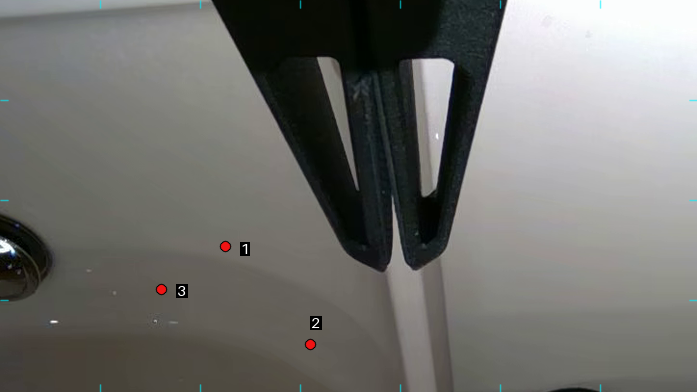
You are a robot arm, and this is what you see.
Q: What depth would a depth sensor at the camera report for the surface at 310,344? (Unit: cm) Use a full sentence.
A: The camera's distance to the surface at 310,344 comes out to 45.0 cm.
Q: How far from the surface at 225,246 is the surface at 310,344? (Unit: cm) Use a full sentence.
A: A straight line from the surface at 310,344 to the surface at 225,246 would be 9.2 cm long.
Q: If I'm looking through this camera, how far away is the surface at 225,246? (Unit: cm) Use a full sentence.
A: The photo places the surface at 225,246 at a depth of 43.0 cm.
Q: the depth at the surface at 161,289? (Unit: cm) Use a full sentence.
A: Along the camera's viewing axis, the surface at 161,289 is 47.0 cm out.
